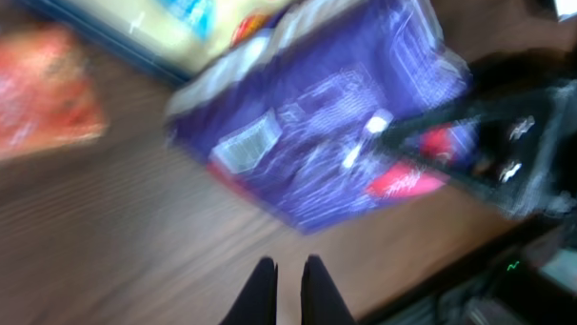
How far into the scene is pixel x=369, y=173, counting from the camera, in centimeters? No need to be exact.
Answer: 16
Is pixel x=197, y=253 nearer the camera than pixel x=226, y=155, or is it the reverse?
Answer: pixel x=226, y=155
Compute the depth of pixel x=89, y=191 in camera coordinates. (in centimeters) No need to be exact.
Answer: 19
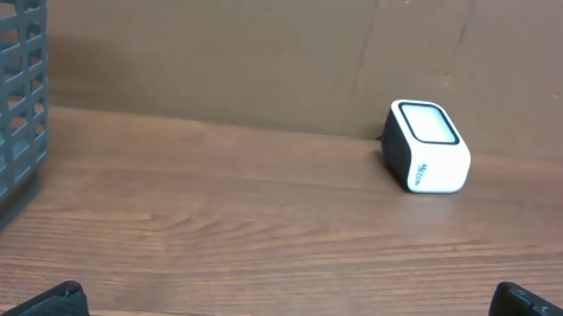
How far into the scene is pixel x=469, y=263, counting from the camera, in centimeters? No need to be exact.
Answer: 40
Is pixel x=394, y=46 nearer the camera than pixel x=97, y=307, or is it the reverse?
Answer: pixel x=97, y=307
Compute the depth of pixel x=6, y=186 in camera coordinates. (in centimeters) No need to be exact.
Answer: 32
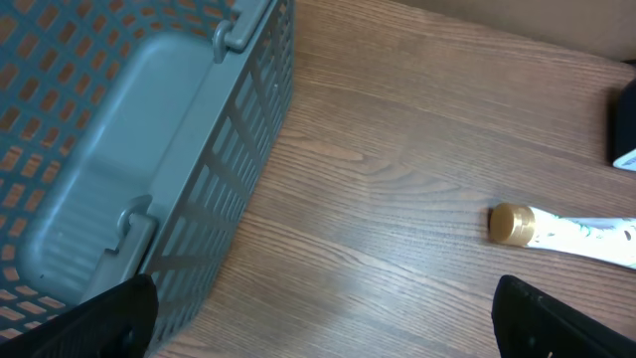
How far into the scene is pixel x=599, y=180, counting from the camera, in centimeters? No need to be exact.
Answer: 42
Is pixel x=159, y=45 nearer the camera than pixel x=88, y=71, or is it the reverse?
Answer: pixel x=88, y=71
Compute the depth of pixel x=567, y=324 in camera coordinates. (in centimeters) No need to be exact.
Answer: 7
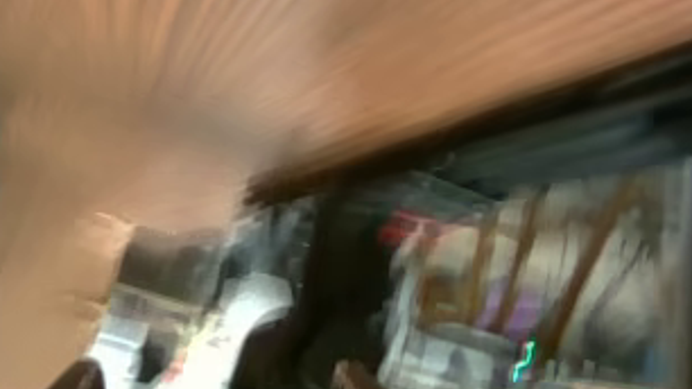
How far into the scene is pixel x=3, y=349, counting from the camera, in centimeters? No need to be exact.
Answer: 82
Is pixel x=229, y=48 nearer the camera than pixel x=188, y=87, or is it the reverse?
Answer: pixel x=229, y=48
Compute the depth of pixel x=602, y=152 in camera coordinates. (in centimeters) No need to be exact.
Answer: 35
